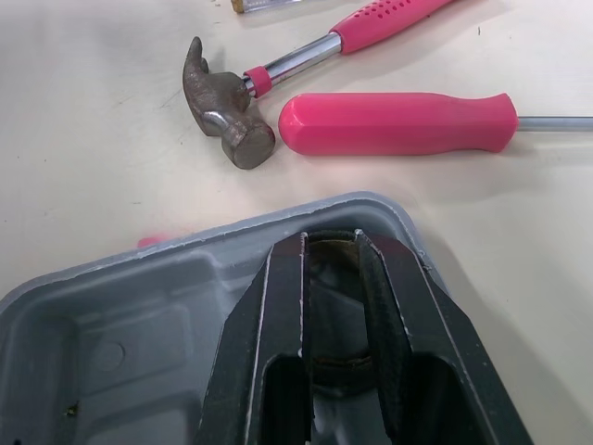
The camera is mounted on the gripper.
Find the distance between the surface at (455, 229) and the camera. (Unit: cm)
12.0 centimeters

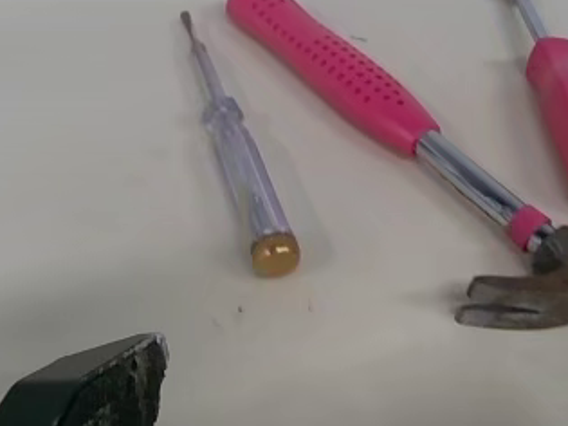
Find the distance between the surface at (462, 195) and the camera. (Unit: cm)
21.4 centimeters

